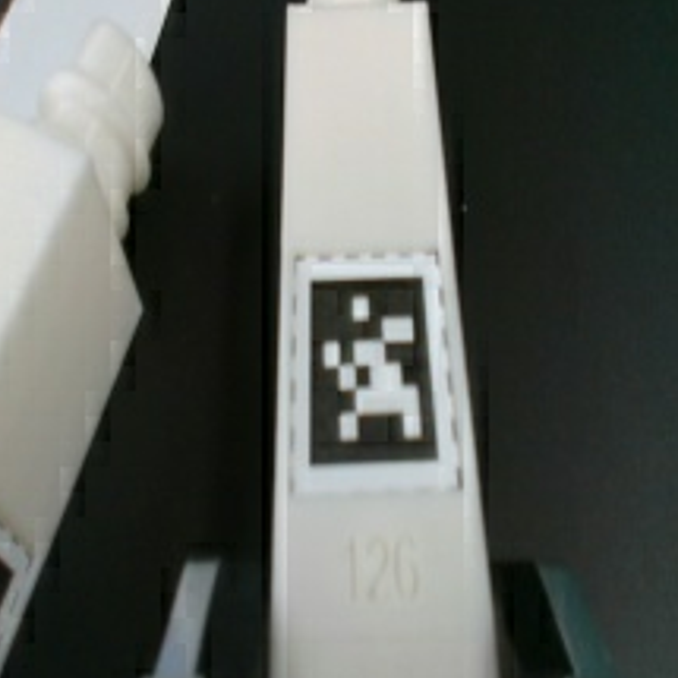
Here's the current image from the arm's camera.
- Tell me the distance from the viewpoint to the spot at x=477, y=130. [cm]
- about 14.0 centimetres
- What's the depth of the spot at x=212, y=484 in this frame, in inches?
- about 4.3 inches
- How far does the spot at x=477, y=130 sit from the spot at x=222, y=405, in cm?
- about 8.2 centimetres
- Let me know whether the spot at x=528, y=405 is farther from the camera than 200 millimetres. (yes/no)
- no
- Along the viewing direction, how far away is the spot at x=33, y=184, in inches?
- about 3.7 inches
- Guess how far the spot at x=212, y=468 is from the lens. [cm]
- about 11.0 centimetres
